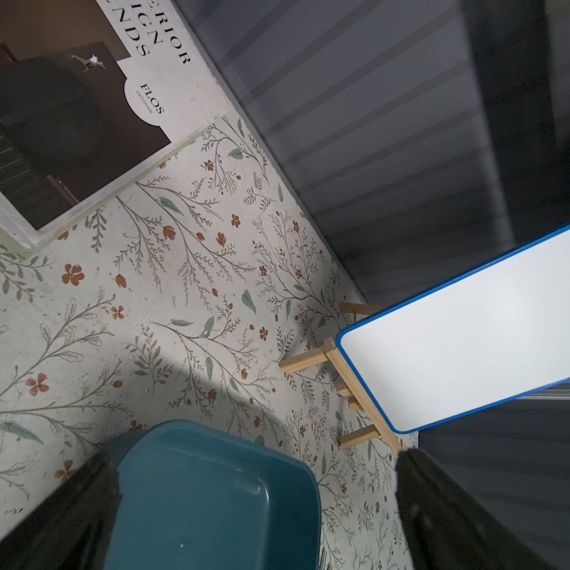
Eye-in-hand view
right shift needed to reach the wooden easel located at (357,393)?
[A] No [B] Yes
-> B
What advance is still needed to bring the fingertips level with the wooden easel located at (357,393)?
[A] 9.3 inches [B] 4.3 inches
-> A
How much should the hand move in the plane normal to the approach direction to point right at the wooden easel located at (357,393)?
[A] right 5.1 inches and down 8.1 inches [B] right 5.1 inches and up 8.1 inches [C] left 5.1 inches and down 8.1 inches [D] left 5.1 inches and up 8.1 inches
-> A
